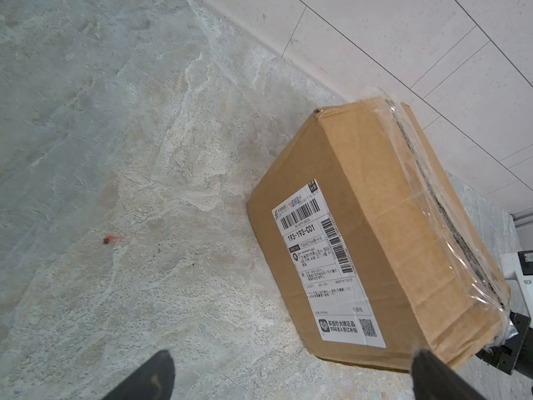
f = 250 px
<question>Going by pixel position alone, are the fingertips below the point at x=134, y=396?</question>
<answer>no</answer>
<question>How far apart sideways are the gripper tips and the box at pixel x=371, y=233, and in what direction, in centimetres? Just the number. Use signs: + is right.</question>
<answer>5.5</answer>
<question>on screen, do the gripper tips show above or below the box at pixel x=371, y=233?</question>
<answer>below</answer>
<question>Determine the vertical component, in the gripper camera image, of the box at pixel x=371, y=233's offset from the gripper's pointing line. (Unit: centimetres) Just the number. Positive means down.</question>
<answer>-0.6</answer>
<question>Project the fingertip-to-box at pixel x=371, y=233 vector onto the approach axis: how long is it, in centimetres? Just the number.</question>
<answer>8.1</answer>
